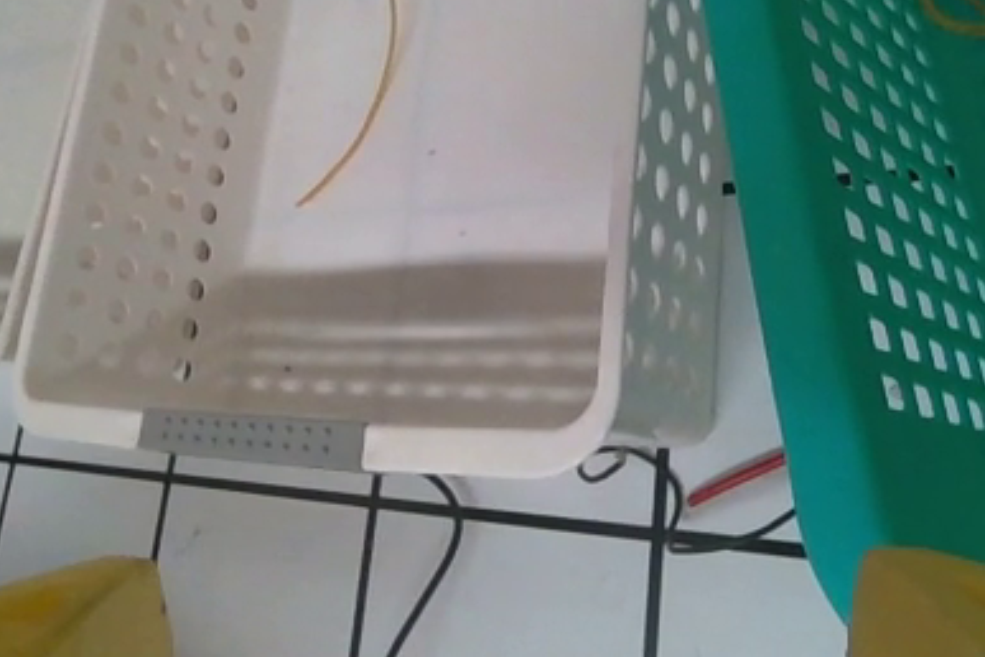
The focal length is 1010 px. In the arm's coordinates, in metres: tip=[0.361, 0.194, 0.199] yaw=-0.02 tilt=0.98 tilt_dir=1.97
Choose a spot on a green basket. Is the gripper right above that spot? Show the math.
Green basket: pixel (820, 123)
Spot straight below the gripper: (909, 631)
Gap right in the picture ≈ 0.016 m (as if seen from straight overhead; perspective puts the point's pixel left of the landing spot)
Gap up in the picture ≈ 0.088 m
Picture right, in the arm's axes = (cos(yaw), sin(yaw)) = (cos(-0.02), sin(-0.02)) = (1.000, -0.020)
Picture up, in the arm's axes = (-sin(yaw), cos(yaw)) = (0.020, 1.000)
Move = gap right × picture right + gap up × picture up = 0.016 × (1.000, -0.020) + 0.088 × (0.020, 1.000) = (0.018, 0.088) m
Goal = tip + move = (0.361, 0.194) + (0.018, 0.088) = (0.379, 0.282) m
Distance to move = √(0.018² + 0.088²) = 0.090 m
Lined up (within 0.02 m)? 0.090 ≥ 0.02, so no
